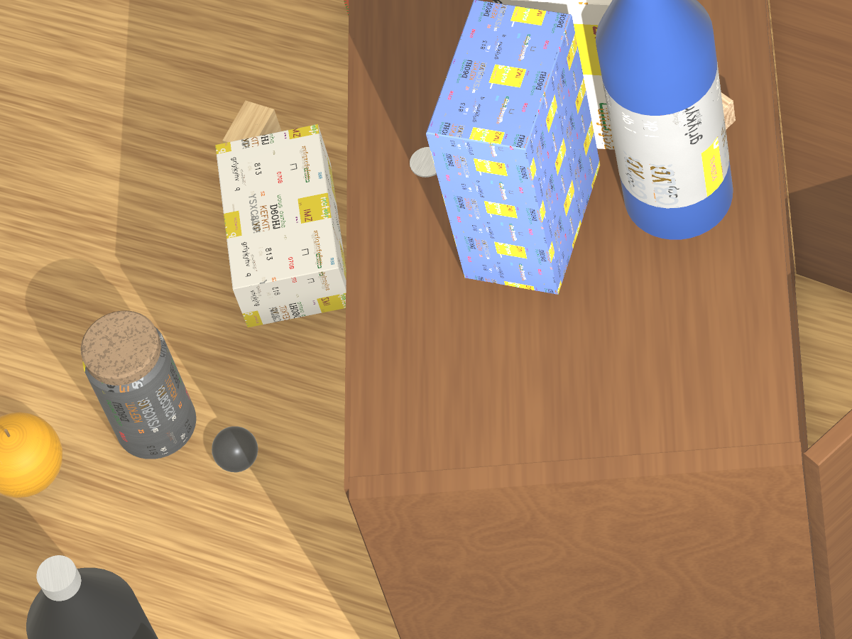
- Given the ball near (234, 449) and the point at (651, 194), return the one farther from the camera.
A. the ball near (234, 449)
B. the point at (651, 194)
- A
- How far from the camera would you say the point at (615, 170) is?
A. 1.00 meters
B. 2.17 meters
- B
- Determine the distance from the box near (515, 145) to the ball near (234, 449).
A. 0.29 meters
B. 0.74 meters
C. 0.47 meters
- B
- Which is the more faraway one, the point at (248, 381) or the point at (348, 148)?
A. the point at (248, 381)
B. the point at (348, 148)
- A
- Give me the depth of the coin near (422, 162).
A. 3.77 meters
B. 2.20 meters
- B
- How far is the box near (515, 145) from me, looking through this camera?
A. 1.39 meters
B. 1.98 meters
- B
